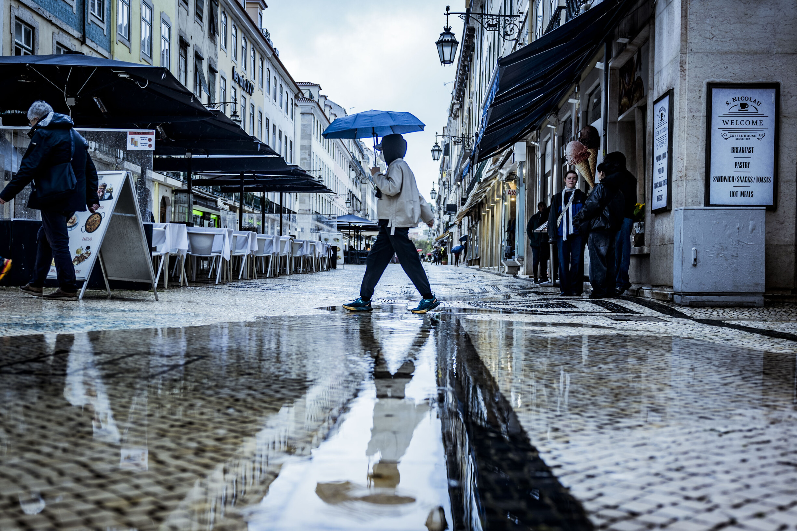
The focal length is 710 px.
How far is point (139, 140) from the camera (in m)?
9.359
